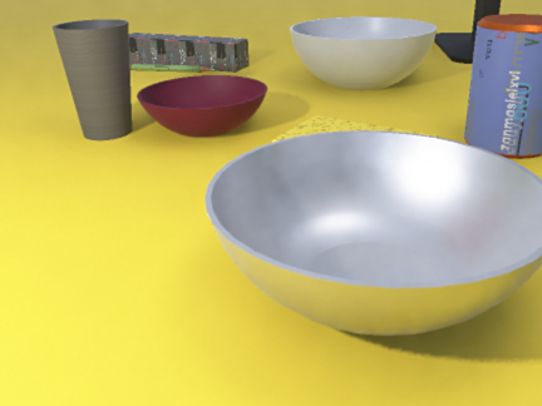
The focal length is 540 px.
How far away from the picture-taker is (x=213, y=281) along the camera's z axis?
0.306 m

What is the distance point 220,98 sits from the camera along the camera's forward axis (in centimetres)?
58.0

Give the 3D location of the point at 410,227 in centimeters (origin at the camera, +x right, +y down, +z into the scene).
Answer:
(8.6, 1.5, 33.3)

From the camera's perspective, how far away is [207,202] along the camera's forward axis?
0.264 metres

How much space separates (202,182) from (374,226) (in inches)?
5.93

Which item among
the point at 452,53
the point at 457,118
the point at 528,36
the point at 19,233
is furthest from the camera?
the point at 452,53

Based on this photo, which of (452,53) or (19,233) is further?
(452,53)

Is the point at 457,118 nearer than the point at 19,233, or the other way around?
the point at 19,233

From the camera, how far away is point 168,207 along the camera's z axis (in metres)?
0.389

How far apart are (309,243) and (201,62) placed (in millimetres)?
521

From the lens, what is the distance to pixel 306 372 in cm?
24.2

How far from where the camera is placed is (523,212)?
279 mm

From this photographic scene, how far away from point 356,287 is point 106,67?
372 mm

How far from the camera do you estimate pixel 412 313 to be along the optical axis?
8.23 inches

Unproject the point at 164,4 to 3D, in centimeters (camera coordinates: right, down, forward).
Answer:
(-31.7, -59.5, 158.3)

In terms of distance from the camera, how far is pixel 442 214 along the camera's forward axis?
0.326m

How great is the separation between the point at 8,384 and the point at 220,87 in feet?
1.315
